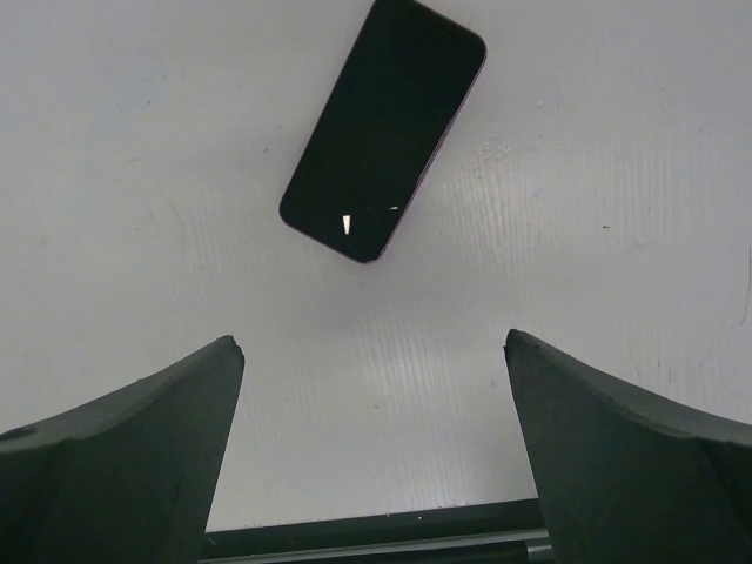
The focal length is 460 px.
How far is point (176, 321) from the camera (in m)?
0.305
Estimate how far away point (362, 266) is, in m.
0.290
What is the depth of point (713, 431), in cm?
6.8
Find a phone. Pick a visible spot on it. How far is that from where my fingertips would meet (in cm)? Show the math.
Where the fingertips would meet: at (373, 342), depth ≈ 14.9 cm
Phone: at (414, 64), depth ≈ 26.0 cm
Forward = object depth − fingertip depth = 26.0 − 14.9 = 11.1 cm
Right of the fingertips ≈ 2.2 cm
Down from the fingertips ≈ -14.5 cm
Straight-line distance = √(forward² + right² + down²) = √(11.1² + 2.2² + (-14.5)²) = 18.4 cm
